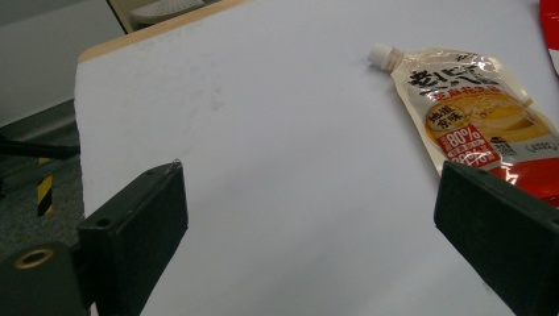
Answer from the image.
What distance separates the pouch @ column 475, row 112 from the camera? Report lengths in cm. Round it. It's about 19 cm away.
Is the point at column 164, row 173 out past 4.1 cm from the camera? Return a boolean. True
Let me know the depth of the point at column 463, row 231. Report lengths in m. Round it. The depth is 0.08 m.
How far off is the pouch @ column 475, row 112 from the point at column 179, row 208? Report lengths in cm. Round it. Straight line: 19 cm.
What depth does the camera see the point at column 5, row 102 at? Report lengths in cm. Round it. Its depth is about 115 cm.
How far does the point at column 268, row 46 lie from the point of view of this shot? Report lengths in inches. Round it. 12 in.
